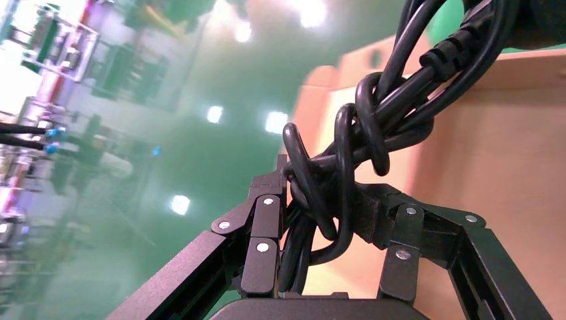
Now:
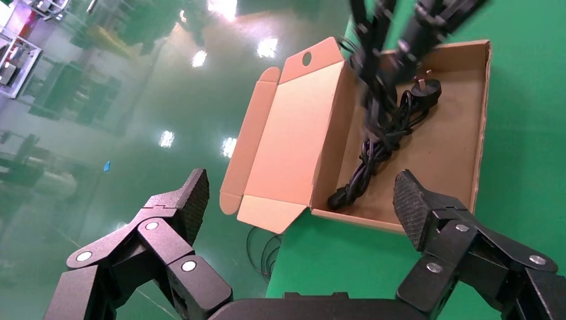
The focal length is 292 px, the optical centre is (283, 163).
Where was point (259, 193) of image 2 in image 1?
hidden
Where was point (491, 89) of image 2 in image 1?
out of view
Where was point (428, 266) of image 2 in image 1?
on the gripper
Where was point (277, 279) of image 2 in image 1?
out of view
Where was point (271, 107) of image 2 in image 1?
[321, 123]
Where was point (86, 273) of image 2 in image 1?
on the gripper
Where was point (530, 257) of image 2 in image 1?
on the gripper
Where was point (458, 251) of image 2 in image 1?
on the gripper
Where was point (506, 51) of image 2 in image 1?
out of view
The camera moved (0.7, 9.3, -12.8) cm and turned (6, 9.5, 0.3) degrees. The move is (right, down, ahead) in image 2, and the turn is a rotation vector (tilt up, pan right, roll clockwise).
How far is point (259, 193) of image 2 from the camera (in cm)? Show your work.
In image 1: hidden, so can't triangulate
Depth by eye ≈ 47.5 cm
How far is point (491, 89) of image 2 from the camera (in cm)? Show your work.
In image 1: out of view, so can't triangulate
Depth by eye ≈ 35.9 cm
